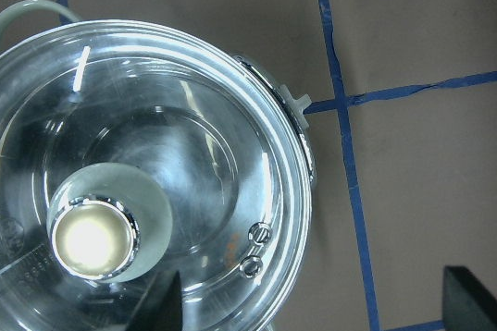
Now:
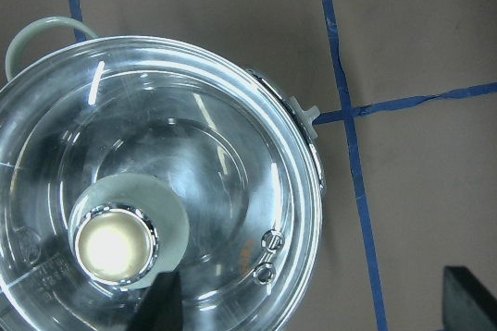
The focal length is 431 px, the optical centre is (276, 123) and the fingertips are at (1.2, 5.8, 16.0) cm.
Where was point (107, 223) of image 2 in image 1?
[86, 215]
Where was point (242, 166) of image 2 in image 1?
[231, 156]
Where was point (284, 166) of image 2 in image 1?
[273, 157]
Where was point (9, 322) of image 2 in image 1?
out of view
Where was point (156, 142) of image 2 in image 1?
[143, 131]
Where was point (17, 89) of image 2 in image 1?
out of view
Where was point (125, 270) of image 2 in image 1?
[104, 264]
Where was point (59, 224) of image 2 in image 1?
[44, 214]
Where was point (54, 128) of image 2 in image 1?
[36, 115]
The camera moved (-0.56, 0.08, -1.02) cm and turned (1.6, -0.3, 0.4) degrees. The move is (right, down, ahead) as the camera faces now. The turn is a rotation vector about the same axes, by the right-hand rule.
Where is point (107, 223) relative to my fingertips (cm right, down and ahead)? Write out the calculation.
Same point in image 1: (86, 215)
Lens distortion: small
Without the rotation = (86, 215) rotated by (-1.6, 0.3, -0.4) degrees = (88, 229)
Disparity in x = 88 − 107 = -19 px
Pixels from centre = 88 − 276 = -188 px
Depth = (focal length × move right − pixels from centre × move ahead) / disparity = (431 × (-0.56) − (-188) × (-1.02)) / (-19) = (-241.36 − 191.76) / (-19) = -433.12 / (-19) = 22.8 cm
Right of the camera = (x − centre x) × depth / focal length = (107 − 276) × 22.8 / 431 = -8.9 cm
Down from the camera = (y − centre y) × depth / focal length = (223 − 123) × 22.8 / 431 = 5.3 cm
From the fingertips = (right, down, depth) − fingertips = (-8.9, 5.3, 22.8) − (1.2, 5.8, 16.0) = (-10.1, -0.5, 6.8) cm
Between the fingers? no
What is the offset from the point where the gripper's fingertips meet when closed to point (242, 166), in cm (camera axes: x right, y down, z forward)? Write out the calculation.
Same point in image 1: (231, 156)
Lens distortion: small
Without the rotation = (231, 156) rotated by (-1.6, 0.3, -0.4) degrees = (233, 168)
Disparity in x = 233 − 242 = -9 px, too small to triangulate
Estimated depth ≈ 37.7 cm
Right of the camera = (x − centre x) × depth / focal length = (242 − 276) × 37.7 / 431 = -3.0 cm
Down from the camera = (y − centre y) × depth / focal length = (166 − 123) × 37.7 / 431 = 3.8 cm
From the fingertips = (right, down, depth) − fingertips = (-3.0, 3.8, 37.7) − (1.2, 5.8, 16.0) = (-4.2, -2.0, 21.7) cm
Between the fingers? no
